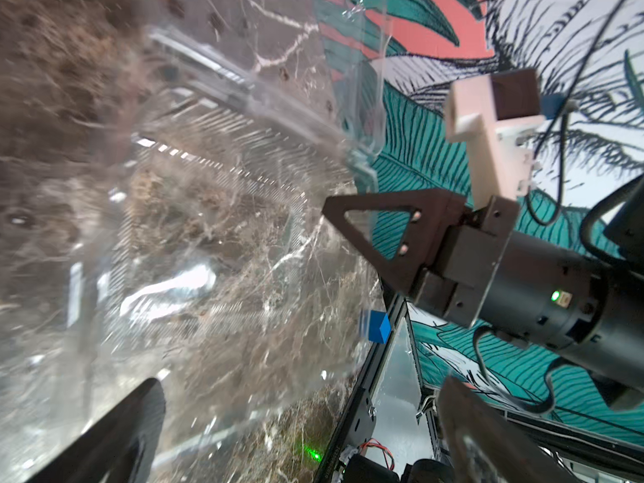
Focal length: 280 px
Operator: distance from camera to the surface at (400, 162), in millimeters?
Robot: 451
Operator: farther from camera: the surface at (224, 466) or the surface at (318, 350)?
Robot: surface at (318, 350)
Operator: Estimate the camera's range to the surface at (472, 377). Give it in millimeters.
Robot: 608
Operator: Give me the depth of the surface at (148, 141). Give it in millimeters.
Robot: 169
